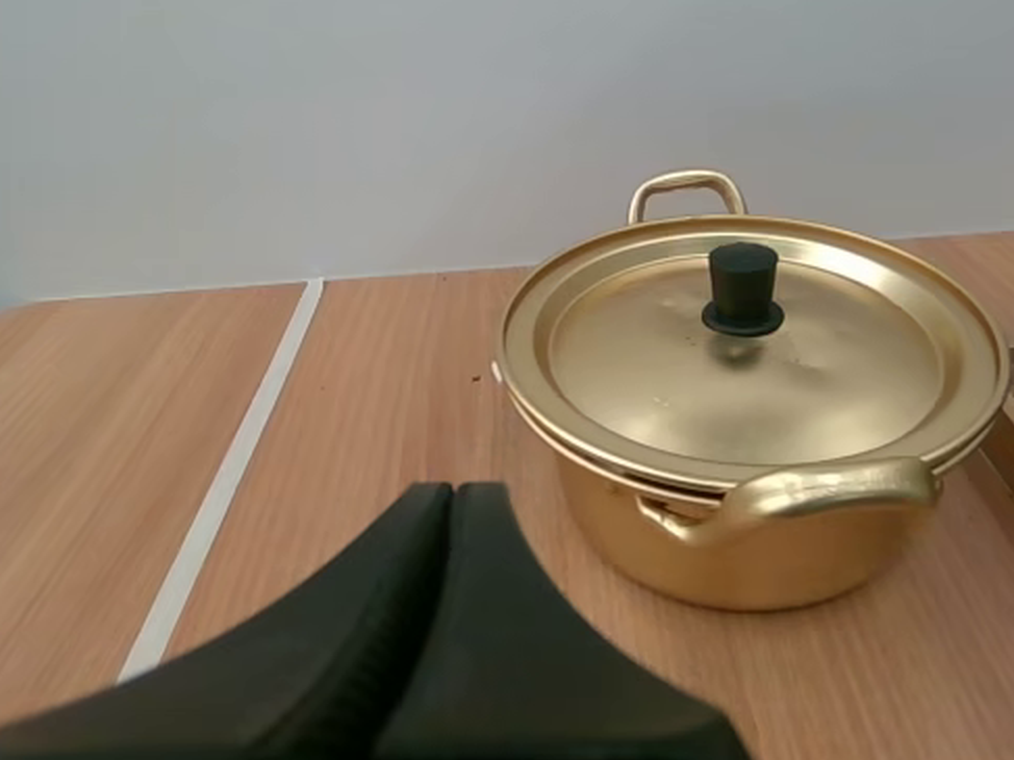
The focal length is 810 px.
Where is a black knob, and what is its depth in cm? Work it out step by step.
Location: (740, 284)
Opposite edges: (743, 242), (743, 336)
Span in pixels = 336 - 242 = 94 px
Physical span ~ 3.1 cm
Depth = focal length * physical span / span in pixels = 810 * 3.1 / 94 = 26.7 cm
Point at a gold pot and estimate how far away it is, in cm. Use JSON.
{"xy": [767, 552], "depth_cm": 23.7}
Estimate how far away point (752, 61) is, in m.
0.436
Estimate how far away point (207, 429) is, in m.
0.378
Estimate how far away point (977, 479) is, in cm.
31.3
